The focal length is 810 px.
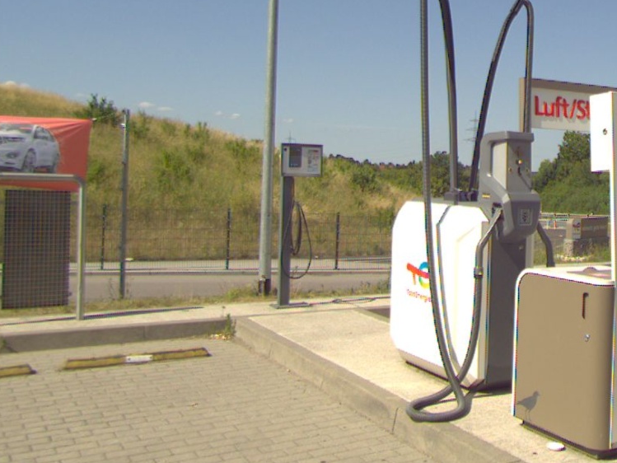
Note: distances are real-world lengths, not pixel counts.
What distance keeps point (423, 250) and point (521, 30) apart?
1.72 metres

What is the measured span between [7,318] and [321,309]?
2471 mm

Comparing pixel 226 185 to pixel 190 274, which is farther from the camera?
pixel 226 185

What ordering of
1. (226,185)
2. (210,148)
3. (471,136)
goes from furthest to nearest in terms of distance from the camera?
(210,148) > (226,185) > (471,136)

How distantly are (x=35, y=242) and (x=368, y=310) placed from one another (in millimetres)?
2777

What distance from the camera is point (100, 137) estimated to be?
38231mm

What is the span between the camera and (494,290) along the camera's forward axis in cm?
468

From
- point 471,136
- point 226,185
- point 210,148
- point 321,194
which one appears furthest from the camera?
point 210,148

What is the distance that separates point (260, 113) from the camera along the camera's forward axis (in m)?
8.39

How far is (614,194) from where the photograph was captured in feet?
11.7

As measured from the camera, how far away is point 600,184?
3.47 m

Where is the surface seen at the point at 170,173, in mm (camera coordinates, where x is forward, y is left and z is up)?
(35085, 5478, 2328)

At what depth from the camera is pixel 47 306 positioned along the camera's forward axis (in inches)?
302

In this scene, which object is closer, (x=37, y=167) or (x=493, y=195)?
(x=493, y=195)

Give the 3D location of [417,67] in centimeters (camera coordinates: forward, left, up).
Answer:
(483, -65, 95)

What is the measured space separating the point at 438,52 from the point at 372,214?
32.6 meters

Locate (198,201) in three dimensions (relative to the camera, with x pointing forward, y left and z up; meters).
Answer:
(32.60, 4.06, 1.14)

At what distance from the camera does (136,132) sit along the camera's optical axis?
141 feet

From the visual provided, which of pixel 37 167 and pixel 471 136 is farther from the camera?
pixel 37 167

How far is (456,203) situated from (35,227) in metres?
3.86

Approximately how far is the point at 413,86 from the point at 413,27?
0.34 m

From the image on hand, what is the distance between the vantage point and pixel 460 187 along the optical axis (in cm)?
504

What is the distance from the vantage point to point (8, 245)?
716cm
